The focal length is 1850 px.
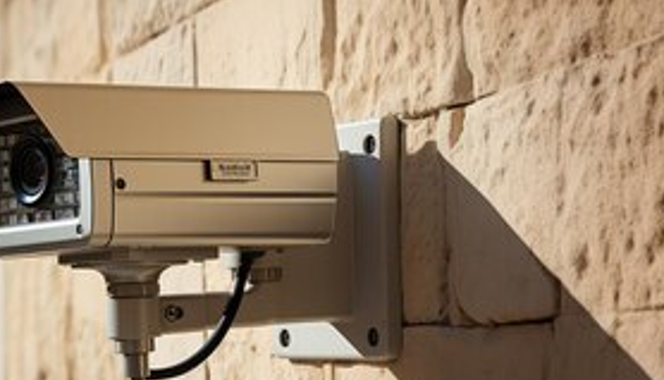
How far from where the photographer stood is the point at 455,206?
1.82m

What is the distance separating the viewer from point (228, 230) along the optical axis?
6.23 feet

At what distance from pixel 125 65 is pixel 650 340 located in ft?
5.49

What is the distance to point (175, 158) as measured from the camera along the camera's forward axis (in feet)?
6.09

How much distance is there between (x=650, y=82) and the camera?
1.48 meters

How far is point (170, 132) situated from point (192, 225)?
0.10 m

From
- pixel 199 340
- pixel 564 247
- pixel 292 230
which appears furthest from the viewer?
pixel 199 340

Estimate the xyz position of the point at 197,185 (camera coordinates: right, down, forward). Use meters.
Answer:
(-0.14, 0.00, 1.87)

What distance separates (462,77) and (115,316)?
484 mm

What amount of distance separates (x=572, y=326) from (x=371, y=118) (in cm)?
45

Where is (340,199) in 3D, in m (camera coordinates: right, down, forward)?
(0.01, 0.01, 2.01)

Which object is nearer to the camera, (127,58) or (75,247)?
(75,247)

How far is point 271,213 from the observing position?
1.91m

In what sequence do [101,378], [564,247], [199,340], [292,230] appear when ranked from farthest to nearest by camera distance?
[101,378] → [199,340] → [292,230] → [564,247]

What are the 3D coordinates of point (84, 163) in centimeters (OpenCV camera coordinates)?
(-24, -3, 180)

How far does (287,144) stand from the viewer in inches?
76.0

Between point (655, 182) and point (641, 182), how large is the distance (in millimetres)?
20

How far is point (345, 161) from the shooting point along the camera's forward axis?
2008mm

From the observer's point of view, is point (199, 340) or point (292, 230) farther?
point (199, 340)

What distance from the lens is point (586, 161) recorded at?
158 cm

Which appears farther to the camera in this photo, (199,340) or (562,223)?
(199,340)

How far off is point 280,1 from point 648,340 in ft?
3.00

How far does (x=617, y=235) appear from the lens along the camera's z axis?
1.53 m
